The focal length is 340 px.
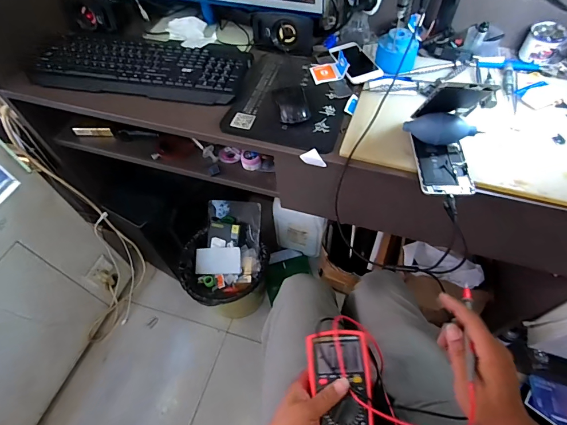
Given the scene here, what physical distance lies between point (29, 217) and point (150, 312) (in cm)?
51.9

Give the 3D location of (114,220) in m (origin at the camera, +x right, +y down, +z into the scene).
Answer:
(-0.512, 0.022, 1.056)

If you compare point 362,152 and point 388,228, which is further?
point 388,228

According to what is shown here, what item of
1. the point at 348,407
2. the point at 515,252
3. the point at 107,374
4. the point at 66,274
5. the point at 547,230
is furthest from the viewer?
the point at 107,374

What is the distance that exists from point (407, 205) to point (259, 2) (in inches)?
20.25

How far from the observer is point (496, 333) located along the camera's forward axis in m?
0.920

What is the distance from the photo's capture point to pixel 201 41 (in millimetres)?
714

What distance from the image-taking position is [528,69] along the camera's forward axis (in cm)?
63.1

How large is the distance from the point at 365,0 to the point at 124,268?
3.509ft

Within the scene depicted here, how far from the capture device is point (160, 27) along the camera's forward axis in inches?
30.40

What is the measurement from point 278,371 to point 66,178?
2.393ft

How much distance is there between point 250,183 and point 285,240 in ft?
1.822

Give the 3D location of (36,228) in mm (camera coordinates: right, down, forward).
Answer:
(-613, 38, 870)

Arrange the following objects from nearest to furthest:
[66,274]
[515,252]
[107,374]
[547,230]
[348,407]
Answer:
[348,407]
[547,230]
[515,252]
[66,274]
[107,374]

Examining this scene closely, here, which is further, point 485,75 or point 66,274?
point 66,274

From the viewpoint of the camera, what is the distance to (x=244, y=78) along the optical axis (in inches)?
26.30

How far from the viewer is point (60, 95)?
2.224 feet

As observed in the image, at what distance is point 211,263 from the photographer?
1072mm

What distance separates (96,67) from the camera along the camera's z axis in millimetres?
684

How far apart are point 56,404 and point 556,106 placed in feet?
4.743

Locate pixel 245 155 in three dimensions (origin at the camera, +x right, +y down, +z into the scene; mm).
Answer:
(-81, -123, 730)

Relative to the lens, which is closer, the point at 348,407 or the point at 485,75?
the point at 348,407

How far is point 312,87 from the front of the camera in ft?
2.133
